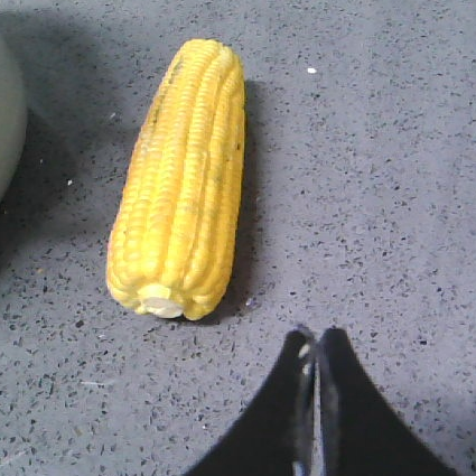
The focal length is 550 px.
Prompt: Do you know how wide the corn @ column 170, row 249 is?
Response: About 5 cm.

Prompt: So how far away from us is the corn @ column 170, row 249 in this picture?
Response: About 21 cm.

